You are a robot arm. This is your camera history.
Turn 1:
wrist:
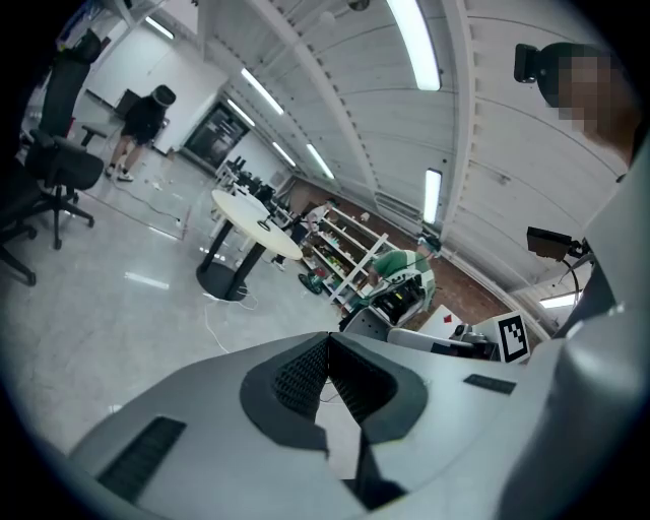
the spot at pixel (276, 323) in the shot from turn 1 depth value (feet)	5
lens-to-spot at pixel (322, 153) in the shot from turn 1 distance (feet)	13
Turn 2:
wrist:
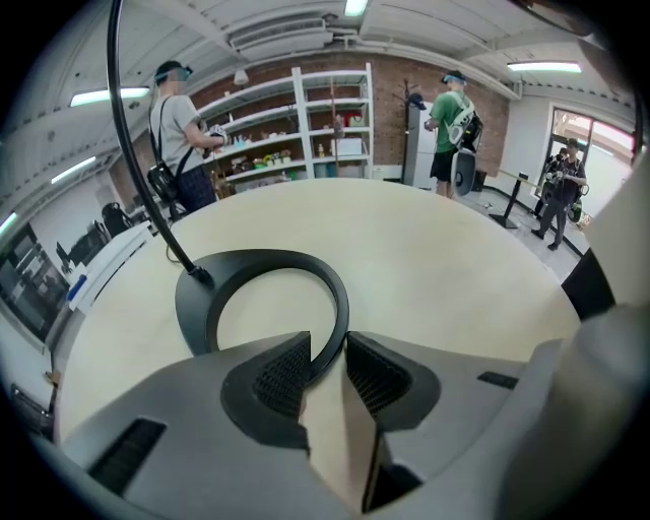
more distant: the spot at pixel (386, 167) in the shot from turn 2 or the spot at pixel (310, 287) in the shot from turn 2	spot at pixel (386, 167) in the shot from turn 2
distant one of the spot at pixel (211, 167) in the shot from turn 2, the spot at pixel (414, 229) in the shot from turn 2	spot at pixel (211, 167) in the shot from turn 2
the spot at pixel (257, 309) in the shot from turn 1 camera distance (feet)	5
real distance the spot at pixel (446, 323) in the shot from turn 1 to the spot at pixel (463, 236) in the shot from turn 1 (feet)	6
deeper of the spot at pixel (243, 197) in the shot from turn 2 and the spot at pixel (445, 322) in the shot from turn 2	spot at pixel (243, 197) in the shot from turn 2
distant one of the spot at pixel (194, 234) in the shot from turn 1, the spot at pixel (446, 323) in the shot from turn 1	spot at pixel (446, 323) in the shot from turn 1
